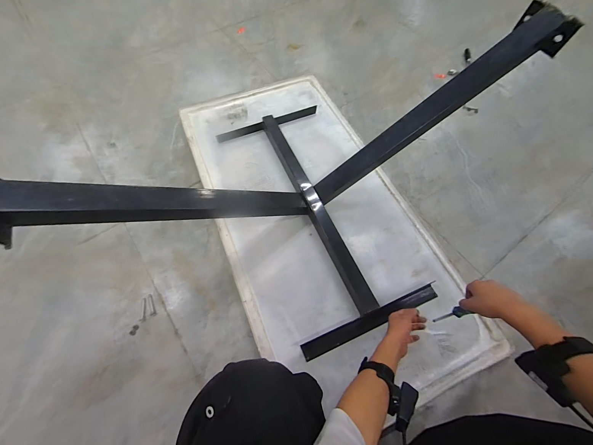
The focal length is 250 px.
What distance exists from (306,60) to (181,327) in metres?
1.229

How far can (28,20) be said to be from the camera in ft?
4.287

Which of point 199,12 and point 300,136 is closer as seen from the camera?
point 300,136

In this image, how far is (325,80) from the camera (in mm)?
1103

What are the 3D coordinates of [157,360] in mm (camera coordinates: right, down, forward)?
(-357, 353, 647)

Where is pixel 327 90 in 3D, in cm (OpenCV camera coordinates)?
(13.1, -56.3, 107.7)

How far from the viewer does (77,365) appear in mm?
639

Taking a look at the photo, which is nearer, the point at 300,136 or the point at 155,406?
the point at 155,406

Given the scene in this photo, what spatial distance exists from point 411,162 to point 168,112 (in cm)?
96.8

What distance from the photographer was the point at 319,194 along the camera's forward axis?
0.771m

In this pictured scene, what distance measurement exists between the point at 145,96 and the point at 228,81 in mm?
359

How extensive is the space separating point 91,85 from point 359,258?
1.338 metres

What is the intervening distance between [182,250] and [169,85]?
78.4 centimetres

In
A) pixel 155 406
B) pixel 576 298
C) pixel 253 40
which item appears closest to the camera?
pixel 155 406

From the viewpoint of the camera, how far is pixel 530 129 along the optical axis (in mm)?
1011

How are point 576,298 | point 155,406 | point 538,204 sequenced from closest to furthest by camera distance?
point 155,406 → point 576,298 → point 538,204

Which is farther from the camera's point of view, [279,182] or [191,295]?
[279,182]

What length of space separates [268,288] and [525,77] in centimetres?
148.1

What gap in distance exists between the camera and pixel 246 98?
1.035m

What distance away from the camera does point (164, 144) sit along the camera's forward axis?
3.155 ft

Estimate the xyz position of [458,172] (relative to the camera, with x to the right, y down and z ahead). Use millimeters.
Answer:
(586, -182, 915)

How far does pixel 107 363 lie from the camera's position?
0.645 meters

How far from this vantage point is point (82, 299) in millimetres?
712
